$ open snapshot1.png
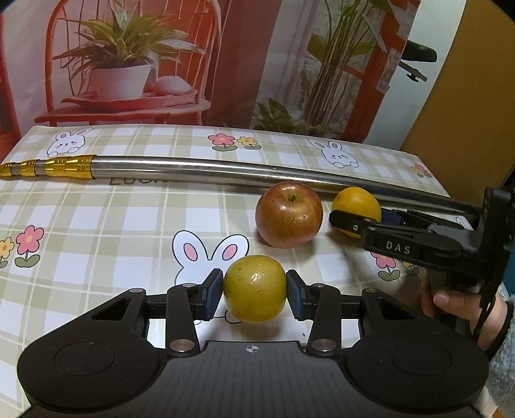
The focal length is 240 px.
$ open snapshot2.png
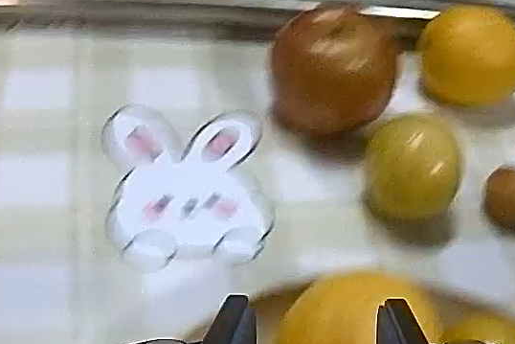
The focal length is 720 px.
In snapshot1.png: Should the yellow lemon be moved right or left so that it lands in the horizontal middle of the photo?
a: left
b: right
a
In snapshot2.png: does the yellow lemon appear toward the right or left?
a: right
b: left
a
